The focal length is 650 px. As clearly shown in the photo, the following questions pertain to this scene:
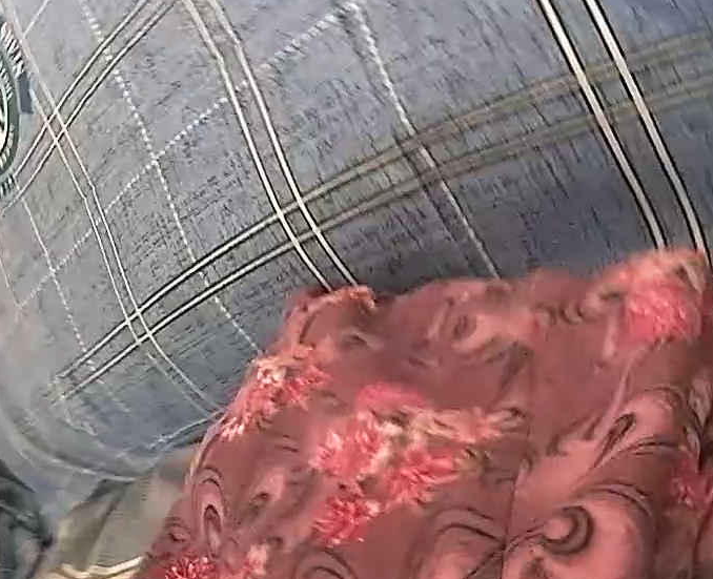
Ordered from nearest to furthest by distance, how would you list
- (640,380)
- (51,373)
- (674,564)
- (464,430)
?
(674,564), (640,380), (464,430), (51,373)

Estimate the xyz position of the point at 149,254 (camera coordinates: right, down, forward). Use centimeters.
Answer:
(-13.0, -2.8, 39.6)

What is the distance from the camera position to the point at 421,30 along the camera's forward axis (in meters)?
0.254

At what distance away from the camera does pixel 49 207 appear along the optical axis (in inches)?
17.51

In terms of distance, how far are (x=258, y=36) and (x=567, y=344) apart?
22.9 centimetres

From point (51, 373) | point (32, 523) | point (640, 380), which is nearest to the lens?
point (640, 380)

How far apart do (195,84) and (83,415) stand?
306mm

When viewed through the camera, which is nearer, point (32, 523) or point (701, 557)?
point (701, 557)

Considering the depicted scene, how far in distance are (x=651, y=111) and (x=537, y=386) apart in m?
0.129

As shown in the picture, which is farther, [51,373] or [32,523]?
[32,523]

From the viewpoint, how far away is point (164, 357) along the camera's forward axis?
425 millimetres

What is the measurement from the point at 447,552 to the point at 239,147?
25.8 centimetres

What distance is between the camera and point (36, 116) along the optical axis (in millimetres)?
425

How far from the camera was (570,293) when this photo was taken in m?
0.168

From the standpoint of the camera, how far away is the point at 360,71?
0.908 feet

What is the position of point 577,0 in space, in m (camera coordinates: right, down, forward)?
(0.072, -0.112, 0.215)

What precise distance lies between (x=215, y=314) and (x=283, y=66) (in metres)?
0.154

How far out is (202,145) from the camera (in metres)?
0.344

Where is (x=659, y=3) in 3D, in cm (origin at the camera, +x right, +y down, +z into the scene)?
(9.7, -11.0, 19.8)

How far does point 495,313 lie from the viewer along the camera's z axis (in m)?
0.180

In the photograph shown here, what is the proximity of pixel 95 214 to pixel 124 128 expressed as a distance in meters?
0.069

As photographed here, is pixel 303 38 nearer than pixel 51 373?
Yes

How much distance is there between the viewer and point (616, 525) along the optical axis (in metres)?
0.098
